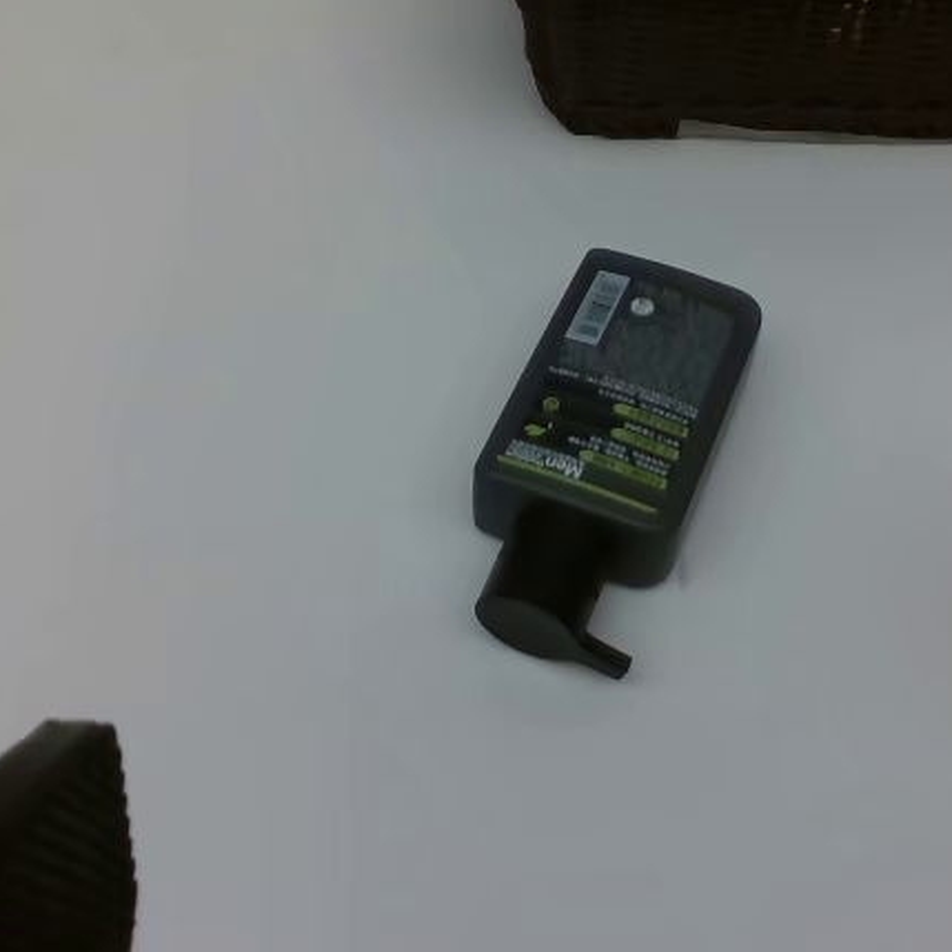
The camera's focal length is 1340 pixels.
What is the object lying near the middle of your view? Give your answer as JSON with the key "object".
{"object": "pump bottle"}
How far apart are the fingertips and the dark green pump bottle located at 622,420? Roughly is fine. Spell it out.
Two hundred eighty-seven millimetres
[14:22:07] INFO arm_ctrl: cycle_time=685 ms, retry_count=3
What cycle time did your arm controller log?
The logged cycle time was 685 ms.
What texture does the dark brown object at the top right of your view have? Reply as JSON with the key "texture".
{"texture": "woven"}
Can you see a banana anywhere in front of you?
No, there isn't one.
